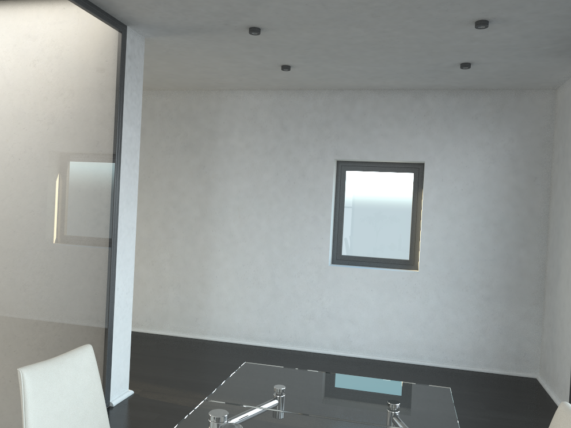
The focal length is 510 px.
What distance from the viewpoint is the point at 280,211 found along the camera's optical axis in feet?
17.6

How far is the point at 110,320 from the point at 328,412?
86.9 inches

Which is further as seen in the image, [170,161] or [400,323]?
[170,161]

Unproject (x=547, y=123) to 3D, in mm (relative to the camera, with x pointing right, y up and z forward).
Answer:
(2451, 848, 4757)

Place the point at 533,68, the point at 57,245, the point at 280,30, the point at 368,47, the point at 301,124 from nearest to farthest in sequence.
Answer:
the point at 57,245 → the point at 280,30 → the point at 368,47 → the point at 533,68 → the point at 301,124

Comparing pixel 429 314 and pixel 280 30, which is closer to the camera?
pixel 280 30

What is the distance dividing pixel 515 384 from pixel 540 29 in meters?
3.03

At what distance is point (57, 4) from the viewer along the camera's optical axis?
291 centimetres

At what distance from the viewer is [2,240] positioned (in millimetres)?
2605

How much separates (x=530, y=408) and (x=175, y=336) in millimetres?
3531

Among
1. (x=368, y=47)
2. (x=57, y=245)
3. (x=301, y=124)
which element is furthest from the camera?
(x=301, y=124)

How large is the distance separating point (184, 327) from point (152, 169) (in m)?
1.78

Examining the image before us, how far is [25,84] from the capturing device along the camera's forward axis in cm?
270

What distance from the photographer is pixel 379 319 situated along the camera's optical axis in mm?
5123

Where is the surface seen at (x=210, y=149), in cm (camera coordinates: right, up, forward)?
(-81, 70, 554)

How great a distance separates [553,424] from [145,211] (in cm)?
491

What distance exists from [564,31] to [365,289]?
9.43 feet

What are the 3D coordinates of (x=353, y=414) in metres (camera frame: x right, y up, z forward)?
(0.25, -0.74, 1.87)

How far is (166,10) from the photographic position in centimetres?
327

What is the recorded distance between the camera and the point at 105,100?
3.41m

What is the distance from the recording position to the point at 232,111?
548 centimetres

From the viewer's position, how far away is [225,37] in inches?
147
